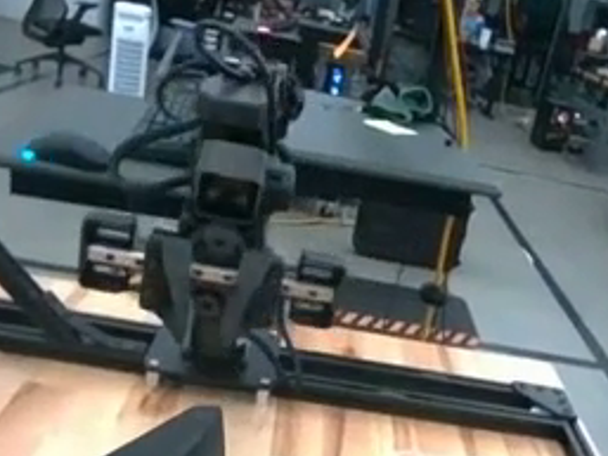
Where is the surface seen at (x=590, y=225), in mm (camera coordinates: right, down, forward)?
(1870, -14, 4880)

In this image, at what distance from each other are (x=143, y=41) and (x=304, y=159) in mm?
2588

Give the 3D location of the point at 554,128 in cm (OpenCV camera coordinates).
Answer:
(193.7, -75.8, 585.3)

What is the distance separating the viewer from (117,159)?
1.153m

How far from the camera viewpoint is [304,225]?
3.746 m

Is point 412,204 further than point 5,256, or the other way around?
point 412,204

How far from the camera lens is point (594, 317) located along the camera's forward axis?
3372 mm

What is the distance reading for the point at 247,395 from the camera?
747 millimetres

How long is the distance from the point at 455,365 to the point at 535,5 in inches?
204.04

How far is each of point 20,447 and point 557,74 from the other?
5.571 metres

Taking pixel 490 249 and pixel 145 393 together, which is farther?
pixel 490 249

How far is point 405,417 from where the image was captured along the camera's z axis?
0.756 m

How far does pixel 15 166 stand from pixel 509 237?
140.20 inches

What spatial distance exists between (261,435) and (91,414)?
150mm

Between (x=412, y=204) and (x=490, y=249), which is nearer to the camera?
(x=412, y=204)

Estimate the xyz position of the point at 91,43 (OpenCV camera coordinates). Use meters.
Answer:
(-1.507, -1.303, 5.787)

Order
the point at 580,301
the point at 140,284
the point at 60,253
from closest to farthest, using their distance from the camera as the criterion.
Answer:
the point at 140,284
the point at 60,253
the point at 580,301

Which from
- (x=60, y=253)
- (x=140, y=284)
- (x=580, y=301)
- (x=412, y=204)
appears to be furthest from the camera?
(x=580, y=301)

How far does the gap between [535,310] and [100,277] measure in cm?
303.5

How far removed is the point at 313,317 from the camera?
58.4cm

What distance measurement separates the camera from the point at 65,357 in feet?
2.469

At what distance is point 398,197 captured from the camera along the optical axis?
1165 mm

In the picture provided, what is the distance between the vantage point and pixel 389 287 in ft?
10.623
